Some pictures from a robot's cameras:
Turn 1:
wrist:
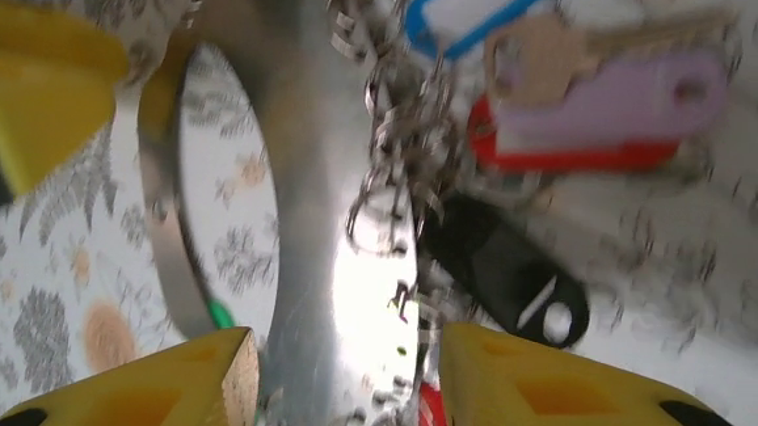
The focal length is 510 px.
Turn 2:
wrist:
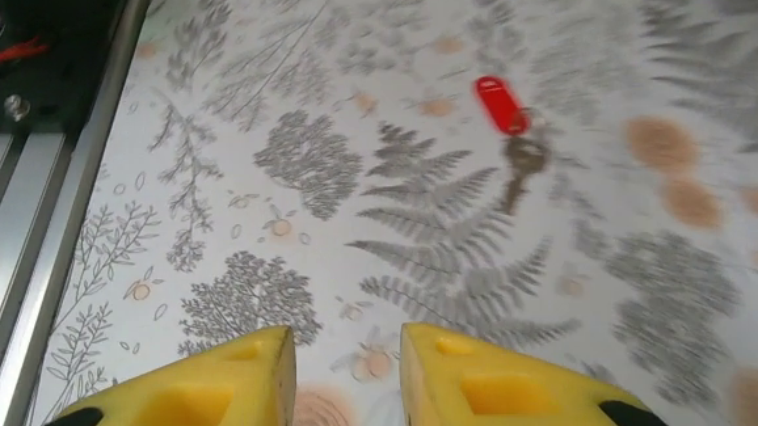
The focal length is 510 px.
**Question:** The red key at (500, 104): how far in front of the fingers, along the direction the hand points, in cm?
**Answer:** About 22.5 centimeters.

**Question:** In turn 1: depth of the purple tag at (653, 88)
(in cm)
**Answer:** About 11.7 centimeters.

